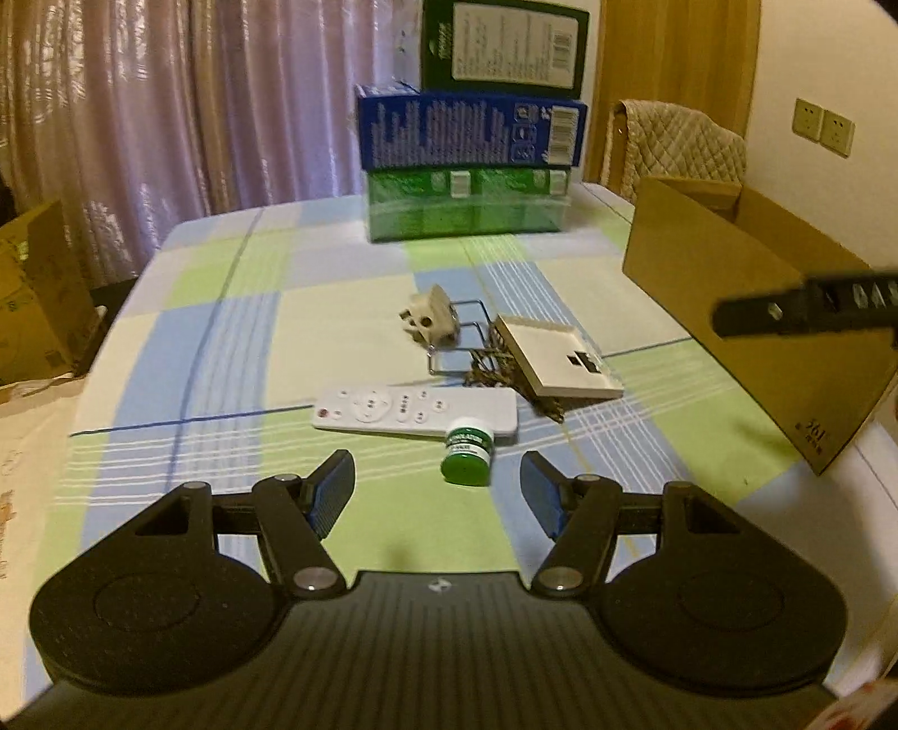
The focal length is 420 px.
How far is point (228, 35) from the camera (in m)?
0.899
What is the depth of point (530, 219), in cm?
52.1
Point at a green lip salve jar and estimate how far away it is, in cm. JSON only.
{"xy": [469, 437], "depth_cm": 25.3}
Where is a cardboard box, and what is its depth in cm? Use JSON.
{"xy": [693, 254], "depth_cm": 35.0}
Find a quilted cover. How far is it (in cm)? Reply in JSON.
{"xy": [672, 140], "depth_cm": 65.5}
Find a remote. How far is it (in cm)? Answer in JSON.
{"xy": [379, 409], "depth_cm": 29.0}
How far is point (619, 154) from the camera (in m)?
0.663
